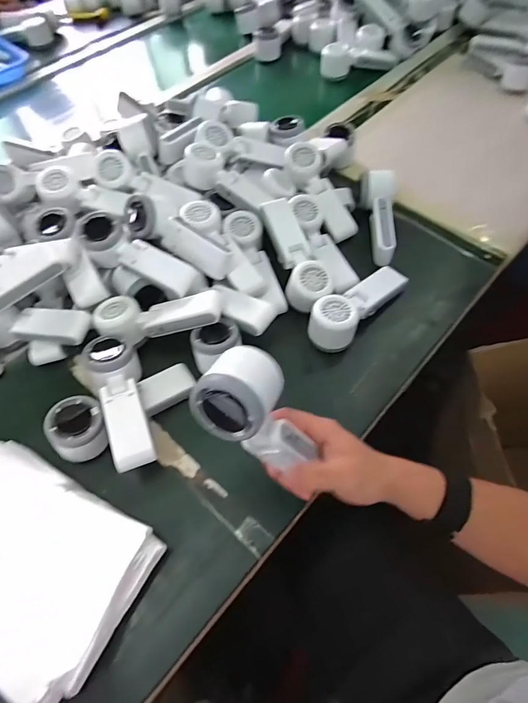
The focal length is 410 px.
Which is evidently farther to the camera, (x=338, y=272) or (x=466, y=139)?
(x=466, y=139)

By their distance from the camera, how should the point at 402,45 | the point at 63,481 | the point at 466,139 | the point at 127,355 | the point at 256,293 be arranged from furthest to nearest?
the point at 402,45
the point at 466,139
the point at 256,293
the point at 127,355
the point at 63,481

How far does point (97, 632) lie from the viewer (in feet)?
1.140

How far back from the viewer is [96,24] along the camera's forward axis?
45.07 inches

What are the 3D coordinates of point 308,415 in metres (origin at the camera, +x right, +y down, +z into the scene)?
(0.040, 0.058, 0.366)

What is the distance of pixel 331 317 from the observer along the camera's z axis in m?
0.495

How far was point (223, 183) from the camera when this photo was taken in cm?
59.5

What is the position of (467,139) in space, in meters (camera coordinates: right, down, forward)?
(0.352, -0.367, 0.703)

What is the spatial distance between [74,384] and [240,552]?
0.976 ft

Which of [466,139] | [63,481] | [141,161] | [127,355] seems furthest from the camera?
[466,139]

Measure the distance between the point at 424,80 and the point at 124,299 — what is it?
2.631 feet

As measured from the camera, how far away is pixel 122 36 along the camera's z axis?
3.589 feet

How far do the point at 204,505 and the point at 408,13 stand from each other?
104.2 cm

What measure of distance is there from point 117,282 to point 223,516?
1.084ft

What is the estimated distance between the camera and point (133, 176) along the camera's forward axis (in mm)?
614

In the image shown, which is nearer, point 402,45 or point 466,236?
point 466,236

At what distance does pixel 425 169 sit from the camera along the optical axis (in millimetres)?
749

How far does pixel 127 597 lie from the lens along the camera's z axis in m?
0.371

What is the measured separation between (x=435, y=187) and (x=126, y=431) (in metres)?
0.668

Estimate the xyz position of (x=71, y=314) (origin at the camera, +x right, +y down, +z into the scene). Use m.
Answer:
(-0.241, -0.047, 0.506)

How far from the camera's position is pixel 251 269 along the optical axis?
0.548m

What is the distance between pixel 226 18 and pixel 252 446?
4.178 feet

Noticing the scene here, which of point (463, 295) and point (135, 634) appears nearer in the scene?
point (135, 634)
